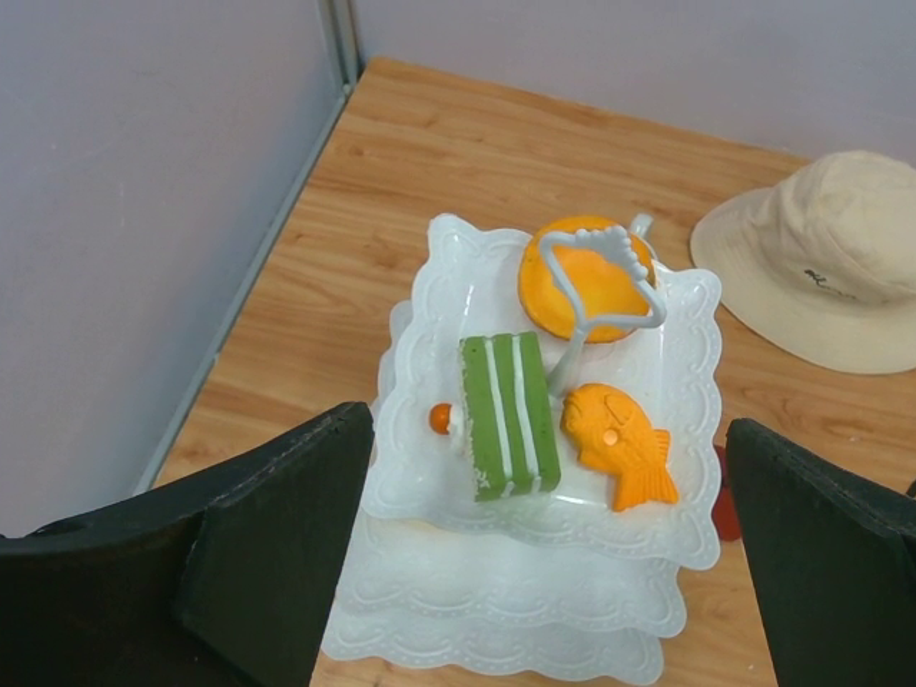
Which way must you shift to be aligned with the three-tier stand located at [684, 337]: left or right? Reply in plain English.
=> That's right.
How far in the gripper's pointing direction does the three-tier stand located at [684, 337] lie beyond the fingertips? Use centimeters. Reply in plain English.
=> 11.6cm more.
